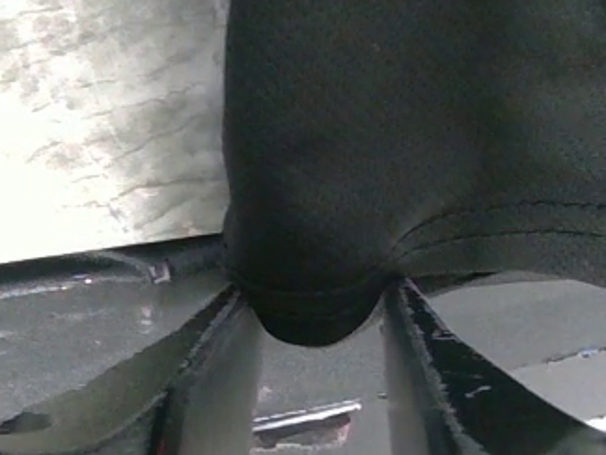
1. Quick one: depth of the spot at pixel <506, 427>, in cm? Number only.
7.3
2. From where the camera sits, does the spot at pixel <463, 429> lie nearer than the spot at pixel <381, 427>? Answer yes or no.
Yes
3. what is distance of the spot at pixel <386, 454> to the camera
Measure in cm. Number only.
22.6
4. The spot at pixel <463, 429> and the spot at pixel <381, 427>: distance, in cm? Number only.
14.2
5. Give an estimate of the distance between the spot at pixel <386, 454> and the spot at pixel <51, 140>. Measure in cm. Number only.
15.3
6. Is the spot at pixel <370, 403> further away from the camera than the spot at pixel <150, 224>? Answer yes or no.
Yes
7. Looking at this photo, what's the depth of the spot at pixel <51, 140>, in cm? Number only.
11.4
